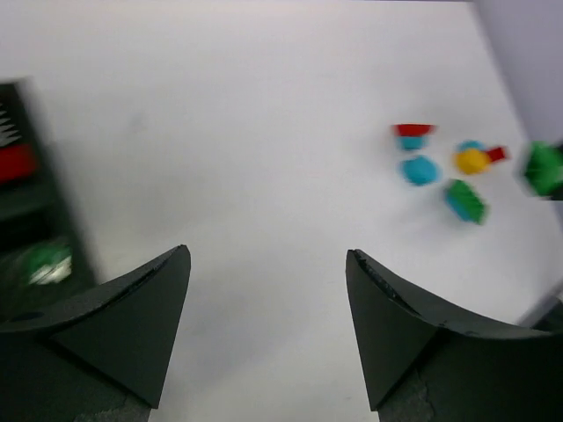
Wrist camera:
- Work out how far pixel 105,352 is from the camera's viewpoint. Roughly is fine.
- 80 millimetres
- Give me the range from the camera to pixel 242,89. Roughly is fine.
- 500 millimetres
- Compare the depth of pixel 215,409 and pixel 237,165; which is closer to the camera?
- Pixel 215,409
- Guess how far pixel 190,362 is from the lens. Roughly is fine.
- 396 millimetres
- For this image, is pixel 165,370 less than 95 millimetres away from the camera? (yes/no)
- No
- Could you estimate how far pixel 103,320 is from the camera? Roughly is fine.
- 80 millimetres
